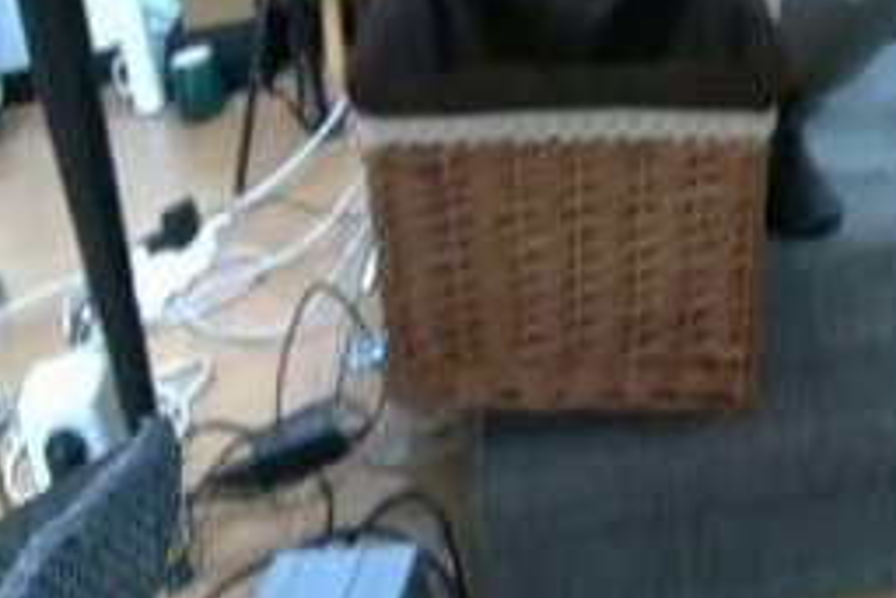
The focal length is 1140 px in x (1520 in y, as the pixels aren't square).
Looking at this photo, what's the depth of the wicker basket at pixel x=568, y=253 (inches)? Depth: 33.9 inches.
Please estimate the real-world length of the wicker basket at pixel x=568, y=253, taking its longest visible dimension. Use inches. Probably 11.2 inches.
